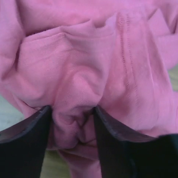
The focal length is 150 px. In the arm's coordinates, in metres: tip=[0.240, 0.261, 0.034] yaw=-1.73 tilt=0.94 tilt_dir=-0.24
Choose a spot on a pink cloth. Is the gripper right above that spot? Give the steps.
Pink cloth: at (72, 111)
Spot straight below the gripper: (71, 109)
Error right in the picture ≈ 0.000 m
Error up in the picture ≈ -0.001 m
Picture right, in the arm's axes = (cos(yaw), sin(yaw)) = (cos(-1.73), sin(-1.73)) = (-0.159, -0.987)
Picture up, in the arm's axes = (-sin(yaw), cos(yaw)) = (0.987, -0.159)
Move = error right × picture right + error up × picture up = 0.000 × (-0.159, -0.987) + (-0.001) × (0.987, -0.159) = (-0.001, 0.000) m
Target = tip + move = (0.240, 0.261) + (-0.001, 0.000) = (0.239, 0.261) m
Distance to move = √((-0.001)² + 0.000²) = 0.001 m
Lined up (within 0.02 m)? 0.001 < 0.02, so yes
